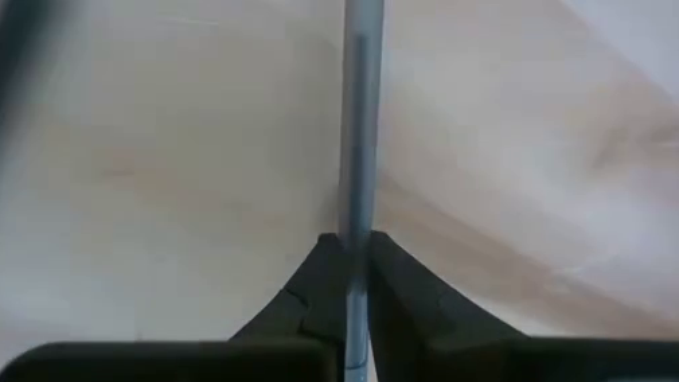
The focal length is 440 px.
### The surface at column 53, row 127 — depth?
approx. 9.0 centimeters

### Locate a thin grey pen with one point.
column 356, row 206

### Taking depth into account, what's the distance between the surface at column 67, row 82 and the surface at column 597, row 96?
approx. 14.6 centimeters

